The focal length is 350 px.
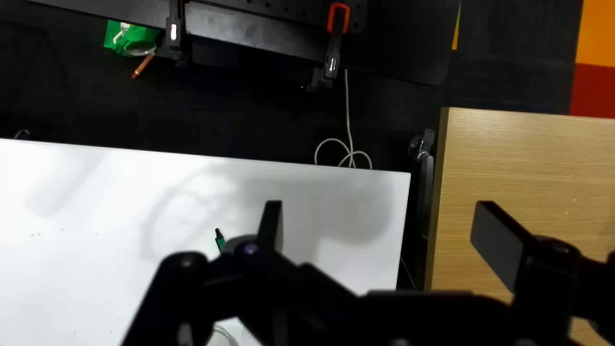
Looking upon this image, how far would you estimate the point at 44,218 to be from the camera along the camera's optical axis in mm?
559

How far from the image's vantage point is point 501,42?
63.85 inches

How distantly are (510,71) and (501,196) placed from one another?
3.828 feet

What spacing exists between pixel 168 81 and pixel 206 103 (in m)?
0.164

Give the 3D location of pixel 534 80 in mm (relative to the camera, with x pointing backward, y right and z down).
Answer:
(-1686, 1067, -450)

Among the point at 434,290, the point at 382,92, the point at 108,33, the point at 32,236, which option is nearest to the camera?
the point at 32,236

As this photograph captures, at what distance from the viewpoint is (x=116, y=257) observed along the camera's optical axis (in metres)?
0.592

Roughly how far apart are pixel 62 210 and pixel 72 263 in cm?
9.0

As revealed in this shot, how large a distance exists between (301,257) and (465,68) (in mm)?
1343

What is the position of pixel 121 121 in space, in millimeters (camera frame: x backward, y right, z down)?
(-1369, -735, -205)

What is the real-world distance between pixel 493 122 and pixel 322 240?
426mm

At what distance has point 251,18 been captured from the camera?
1.802 feet

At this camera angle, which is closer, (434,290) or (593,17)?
(434,290)

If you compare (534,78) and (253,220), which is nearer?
(253,220)

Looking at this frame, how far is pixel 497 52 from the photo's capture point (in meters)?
1.624

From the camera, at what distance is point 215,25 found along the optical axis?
540 mm

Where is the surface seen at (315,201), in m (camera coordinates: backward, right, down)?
(-0.656, 0.008, 0.050)

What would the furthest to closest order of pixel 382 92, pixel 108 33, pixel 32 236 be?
pixel 382 92 → pixel 108 33 → pixel 32 236

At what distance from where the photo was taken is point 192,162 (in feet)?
1.944

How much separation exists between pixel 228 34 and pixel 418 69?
335 mm

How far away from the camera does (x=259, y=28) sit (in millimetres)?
554

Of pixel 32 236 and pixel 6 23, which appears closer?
pixel 32 236

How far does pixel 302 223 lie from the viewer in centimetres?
65.7
